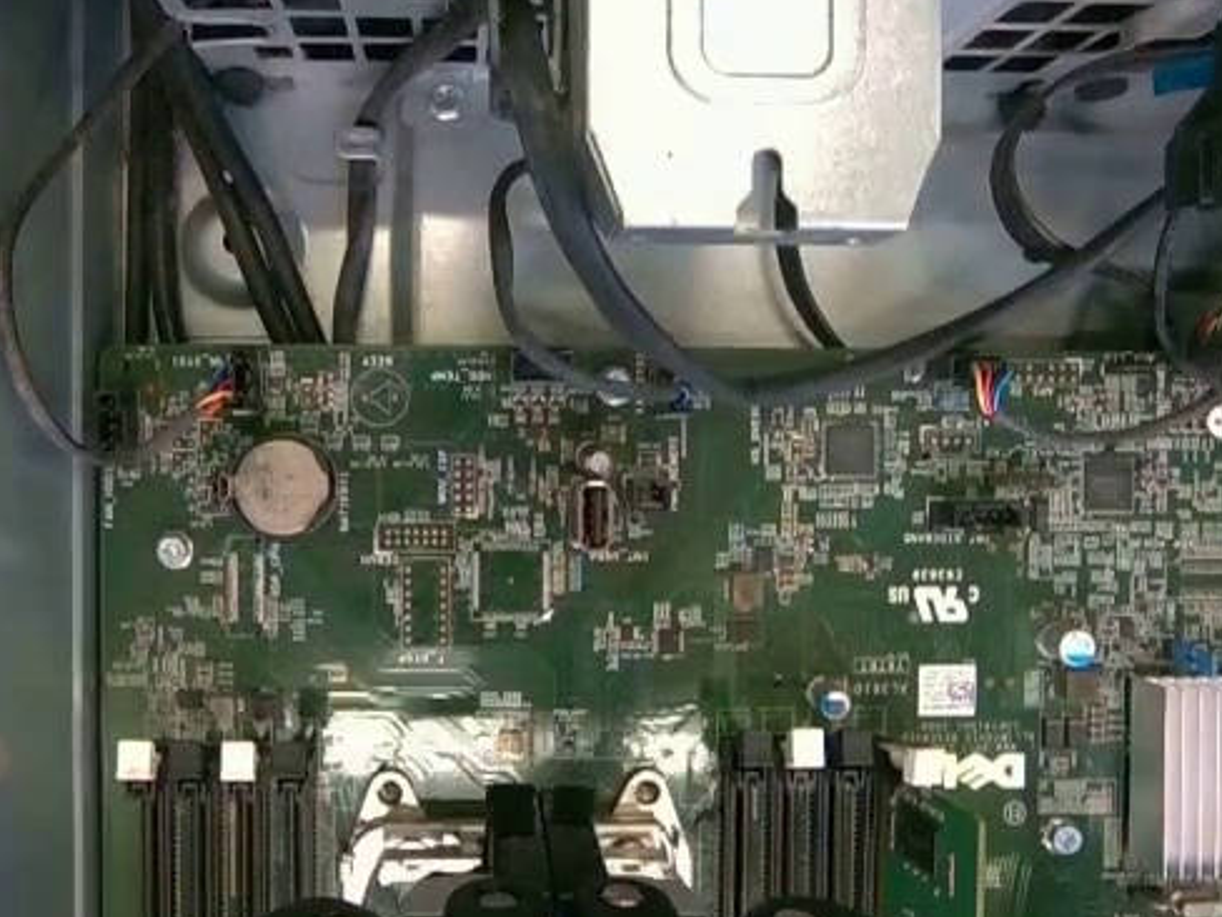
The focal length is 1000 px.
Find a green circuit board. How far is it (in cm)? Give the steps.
Position in the image: (547, 582)
Edge pixels: (101, 561), (1128, 702)
Apparent span = √((1128 − 101)² + (702 − 561)²) = 1037 px
Actual span ≈ 22.7 cm
Distance from the camera = focal length × actual span ÷ apparent span = 1000 × 22.7 ÷ 1037 = 21.9 cm
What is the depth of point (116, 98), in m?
0.192
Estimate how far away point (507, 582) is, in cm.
21.4
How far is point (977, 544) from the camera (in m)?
0.217
